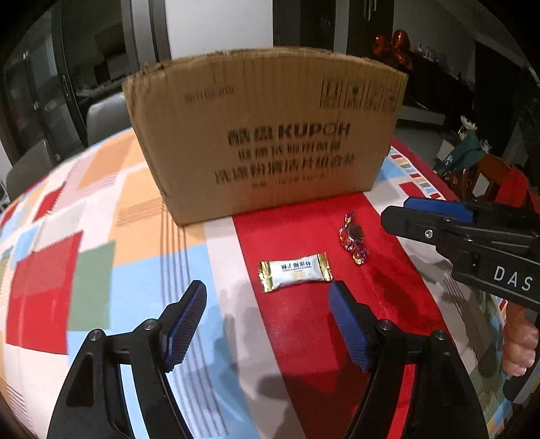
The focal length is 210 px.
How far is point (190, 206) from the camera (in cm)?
18.3
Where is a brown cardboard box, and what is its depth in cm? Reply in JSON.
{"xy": [237, 131], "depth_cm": 13.7}
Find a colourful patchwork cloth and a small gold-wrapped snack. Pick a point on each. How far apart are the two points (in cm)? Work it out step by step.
Colourful patchwork cloth: pixel (94, 250), depth ≈ 18.6 cm
Small gold-wrapped snack: pixel (274, 273), depth ≈ 16.3 cm
Gap in the image plane ≈ 21.5 cm
Depth gap = 18.6 − 16.3 = 2.3 cm
Total distance = √(gap in the image plane² + depth gap²) = √(21.5² + 2.3²) = 21.6 cm
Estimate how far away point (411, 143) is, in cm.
183.3
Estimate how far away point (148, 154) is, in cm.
13.0
